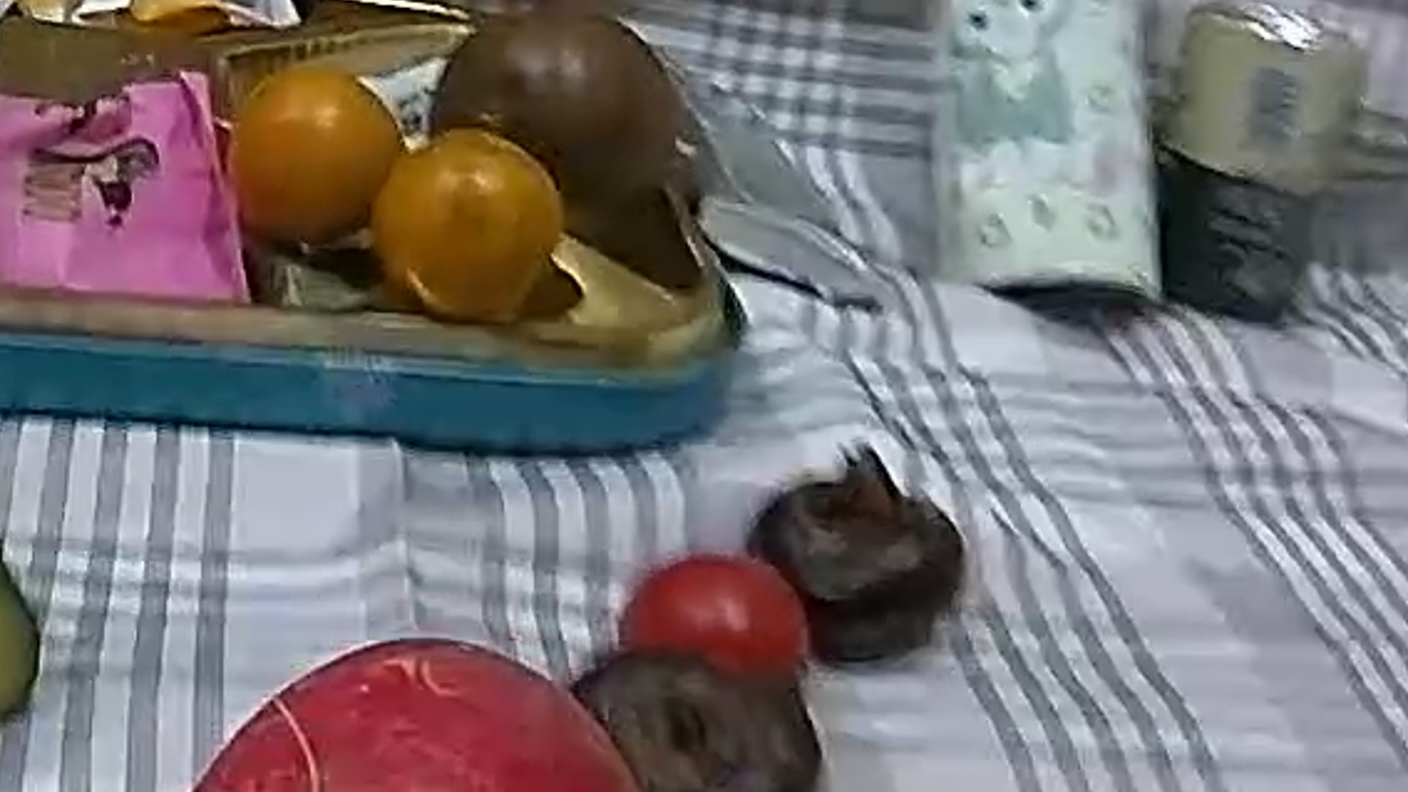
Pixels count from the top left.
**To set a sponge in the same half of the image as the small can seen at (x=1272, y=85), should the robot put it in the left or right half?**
right

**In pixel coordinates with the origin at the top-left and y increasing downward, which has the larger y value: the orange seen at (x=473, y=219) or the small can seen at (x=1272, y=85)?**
the orange

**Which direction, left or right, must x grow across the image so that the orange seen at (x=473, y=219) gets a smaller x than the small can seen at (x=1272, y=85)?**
right

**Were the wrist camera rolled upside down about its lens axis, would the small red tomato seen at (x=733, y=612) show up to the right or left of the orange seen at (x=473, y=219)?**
left

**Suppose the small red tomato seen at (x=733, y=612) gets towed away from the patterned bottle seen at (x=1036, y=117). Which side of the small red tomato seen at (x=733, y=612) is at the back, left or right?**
right

